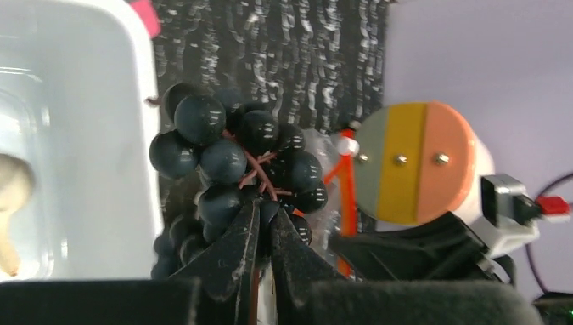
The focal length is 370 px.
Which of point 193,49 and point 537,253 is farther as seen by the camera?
point 537,253

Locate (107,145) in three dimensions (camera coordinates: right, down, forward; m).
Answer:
(-0.157, -0.015, 0.313)

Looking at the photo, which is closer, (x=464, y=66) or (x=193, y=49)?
(x=193, y=49)

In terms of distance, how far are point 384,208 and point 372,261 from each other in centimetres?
34.8

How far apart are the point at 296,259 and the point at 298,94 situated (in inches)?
23.39

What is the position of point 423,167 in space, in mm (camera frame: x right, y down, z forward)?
(235, 8, 643)

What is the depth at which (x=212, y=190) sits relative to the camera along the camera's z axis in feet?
0.485

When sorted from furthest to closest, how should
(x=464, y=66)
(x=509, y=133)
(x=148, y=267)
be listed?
1. (x=464, y=66)
2. (x=509, y=133)
3. (x=148, y=267)

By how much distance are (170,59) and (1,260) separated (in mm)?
286

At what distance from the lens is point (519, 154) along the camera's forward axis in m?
0.766

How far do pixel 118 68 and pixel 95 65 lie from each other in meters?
0.028

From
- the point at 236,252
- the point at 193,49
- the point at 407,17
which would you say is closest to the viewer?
the point at 236,252

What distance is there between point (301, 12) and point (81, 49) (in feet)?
1.487

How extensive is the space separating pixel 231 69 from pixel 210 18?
0.075 meters

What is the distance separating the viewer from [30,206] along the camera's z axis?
34.2 cm

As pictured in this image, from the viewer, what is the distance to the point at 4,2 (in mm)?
227

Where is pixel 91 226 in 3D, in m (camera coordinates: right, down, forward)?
(-0.195, 0.064, 0.357)

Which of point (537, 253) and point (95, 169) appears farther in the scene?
point (537, 253)

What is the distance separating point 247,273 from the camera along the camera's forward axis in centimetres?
8.6

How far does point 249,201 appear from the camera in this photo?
0.484ft

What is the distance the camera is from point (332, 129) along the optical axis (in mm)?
744

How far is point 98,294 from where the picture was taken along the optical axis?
0.032 m

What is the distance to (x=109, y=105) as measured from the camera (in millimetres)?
300
